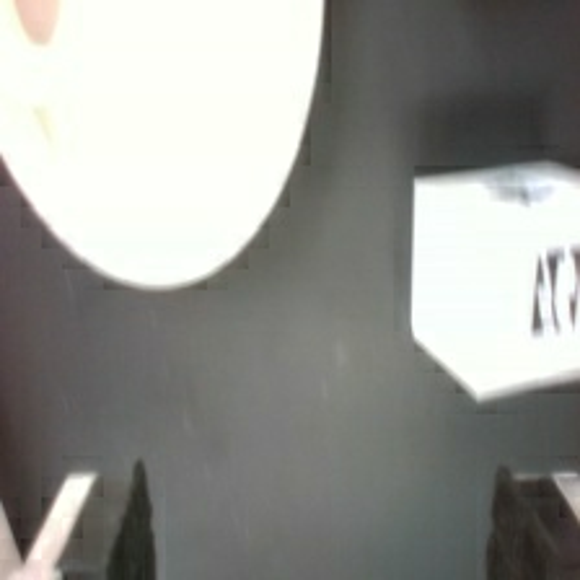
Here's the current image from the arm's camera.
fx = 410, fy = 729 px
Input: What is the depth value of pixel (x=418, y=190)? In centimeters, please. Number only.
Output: 17.3
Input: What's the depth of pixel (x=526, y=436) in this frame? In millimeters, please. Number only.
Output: 209
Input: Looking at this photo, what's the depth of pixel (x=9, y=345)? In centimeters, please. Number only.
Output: 15.4
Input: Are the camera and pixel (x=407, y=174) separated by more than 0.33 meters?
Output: No.
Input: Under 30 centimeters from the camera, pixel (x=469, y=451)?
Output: Yes.
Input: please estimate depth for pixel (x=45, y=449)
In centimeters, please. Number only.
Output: 16.3
